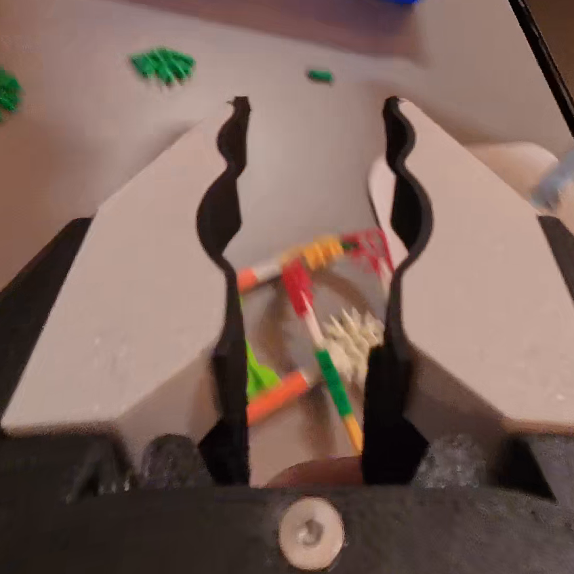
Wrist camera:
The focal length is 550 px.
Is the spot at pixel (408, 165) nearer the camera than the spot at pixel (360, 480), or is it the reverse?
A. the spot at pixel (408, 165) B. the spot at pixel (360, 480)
A.
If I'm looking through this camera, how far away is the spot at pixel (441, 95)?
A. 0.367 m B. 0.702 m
A.
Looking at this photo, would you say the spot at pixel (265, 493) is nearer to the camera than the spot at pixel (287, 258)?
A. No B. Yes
B.
